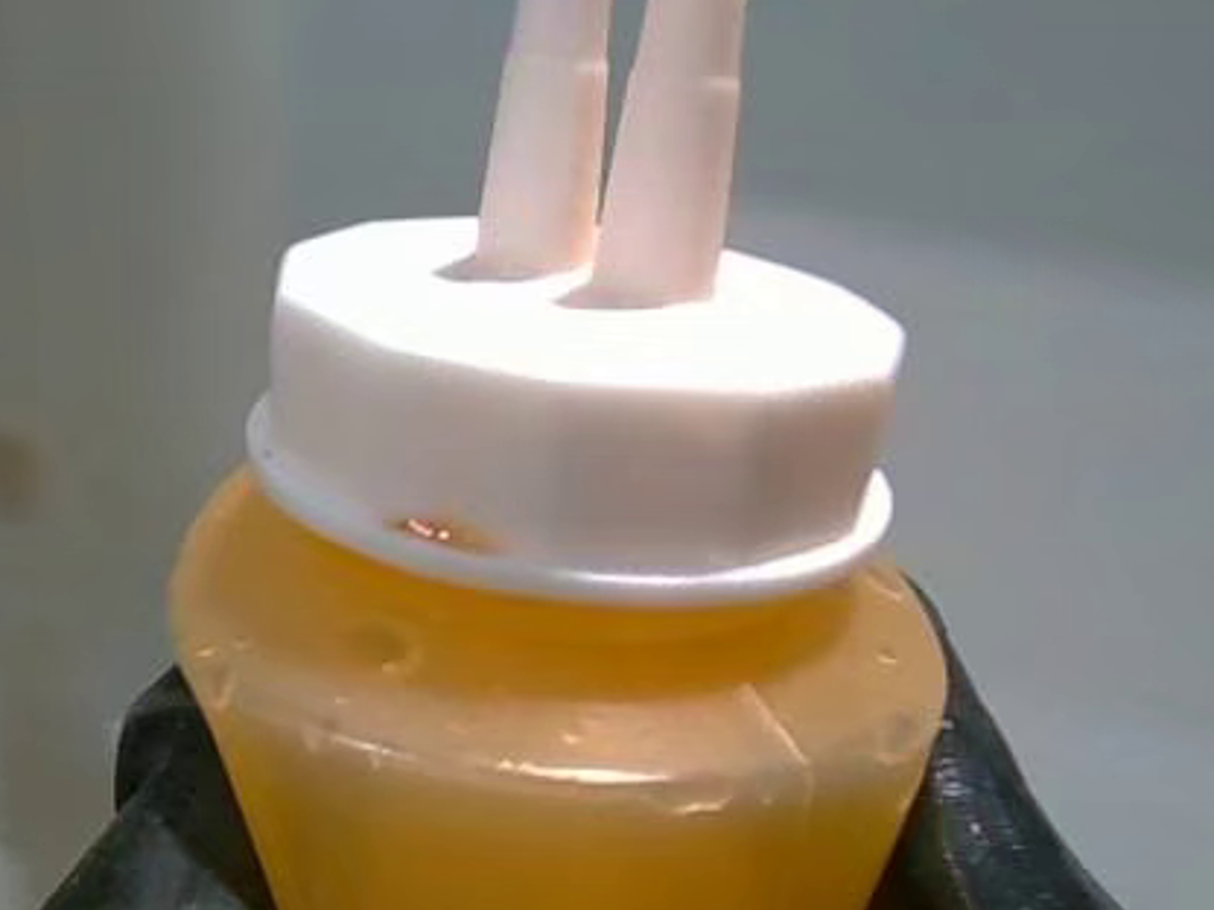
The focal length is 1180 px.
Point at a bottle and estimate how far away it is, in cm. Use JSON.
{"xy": [564, 663], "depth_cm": 5.8}
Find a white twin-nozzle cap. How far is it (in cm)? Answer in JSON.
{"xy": [550, 395], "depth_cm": 5.4}
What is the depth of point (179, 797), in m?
0.06
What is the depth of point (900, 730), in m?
0.06
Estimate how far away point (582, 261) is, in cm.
6.3
